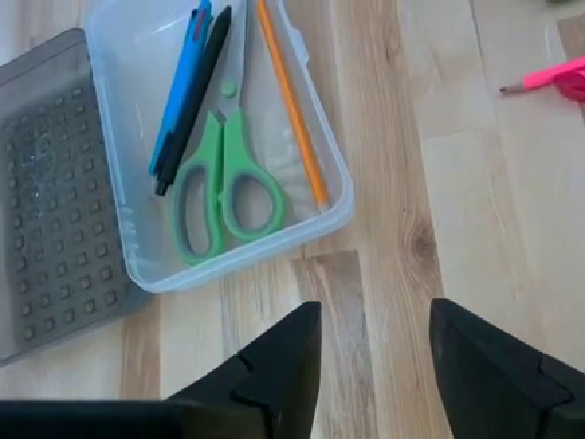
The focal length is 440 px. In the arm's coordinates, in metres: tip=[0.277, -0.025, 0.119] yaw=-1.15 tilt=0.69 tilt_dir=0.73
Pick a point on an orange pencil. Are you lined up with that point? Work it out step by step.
Orange pencil: at (295, 114)
Spot straight below the gripper: (419, 353)
Error right in the picture ≈ -0.066 m
Error up in the picture ≈ 0.144 m
Picture right, in the arm's axes = (cos(yaw), sin(yaw)) = (cos(-1.15), sin(-1.15)) = (0.408, -0.913)
Picture up, in the arm's axes = (-sin(yaw), cos(yaw)) = (0.913, 0.408)
Move = error right × picture right + error up × picture up = -0.066 × (0.408, -0.913) + 0.144 × (0.913, 0.408) = (0.105, 0.119) m
Target = tip + move = (0.277, -0.025) + (0.105, 0.119) = (0.382, 0.094) m
Length of the move = √(0.105² + 0.119²) = 0.159 m
Lined up (within 0.02 m)? 0.159 ≥ 0.02, so no
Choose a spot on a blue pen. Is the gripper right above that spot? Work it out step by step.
Blue pen: at (179, 93)
Spot straight below the gripper: (419, 353)
Error right in the picture ≈ -0.144 m
Error up in the picture ≈ 0.167 m
Picture right, in the arm's axes = (cos(yaw), sin(yaw)) = (cos(-1.15), sin(-1.15)) = (0.408, -0.913)
Picture up, in the arm's axes = (-sin(yaw), cos(yaw)) = (0.913, 0.408)
Move = error right × picture right + error up × picture up = -0.144 × (0.408, -0.913) + 0.167 × (0.913, 0.408) = (0.094, 0.200) m
Target = tip + move = (0.277, -0.025) + (0.094, 0.200) = (0.371, 0.175) m
Length of the move = √(0.094² + 0.200²) = 0.221 m
Lined up (within 0.02 m)? 0.221 ≥ 0.02, so no
